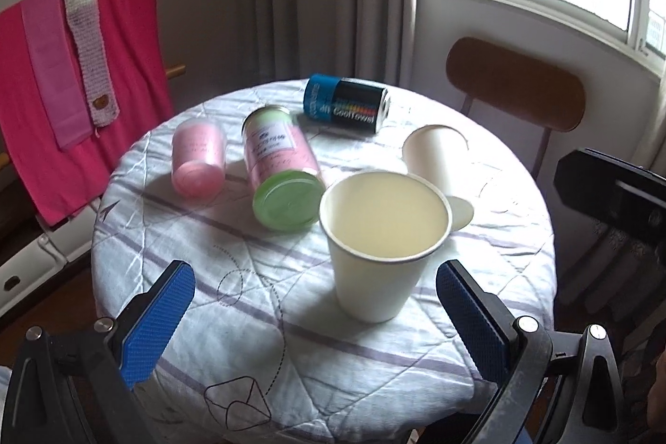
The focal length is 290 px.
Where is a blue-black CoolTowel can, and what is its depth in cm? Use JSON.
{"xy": [346, 105], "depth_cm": 36.8}
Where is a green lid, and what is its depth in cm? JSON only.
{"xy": [283, 175], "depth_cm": 21.8}
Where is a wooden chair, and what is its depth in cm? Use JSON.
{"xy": [516, 90], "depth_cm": 63.3}
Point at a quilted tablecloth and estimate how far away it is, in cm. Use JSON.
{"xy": [273, 312], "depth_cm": 18.9}
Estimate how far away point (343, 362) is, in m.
0.158
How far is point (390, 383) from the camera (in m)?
0.144
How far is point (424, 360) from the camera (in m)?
0.154
